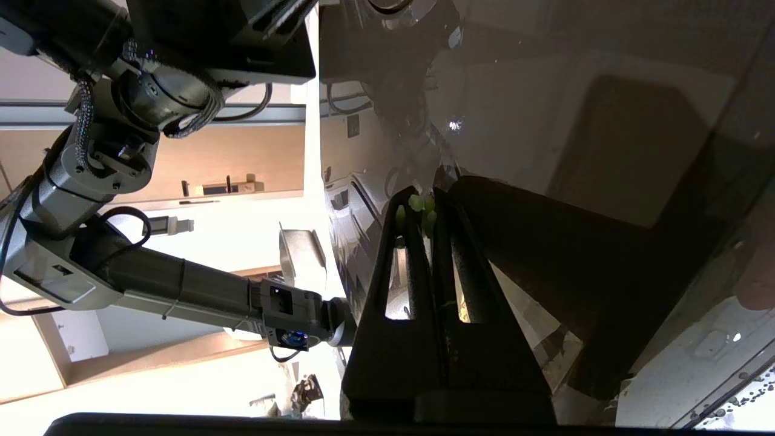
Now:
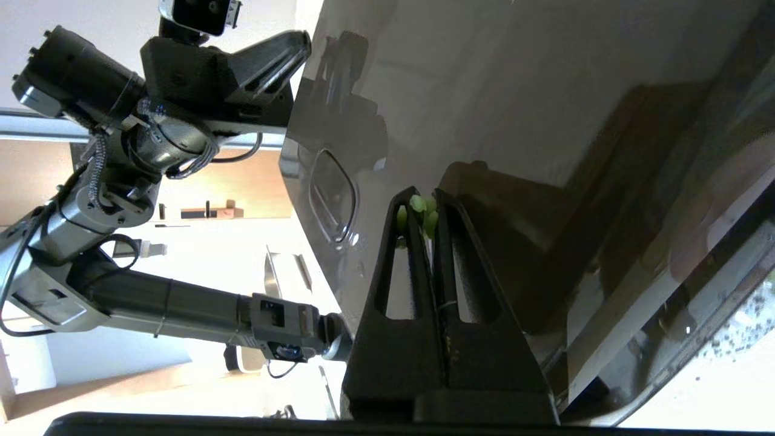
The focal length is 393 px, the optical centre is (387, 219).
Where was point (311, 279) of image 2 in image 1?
[325, 257]
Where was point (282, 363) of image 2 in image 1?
[285, 350]
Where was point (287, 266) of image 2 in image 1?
[300, 243]
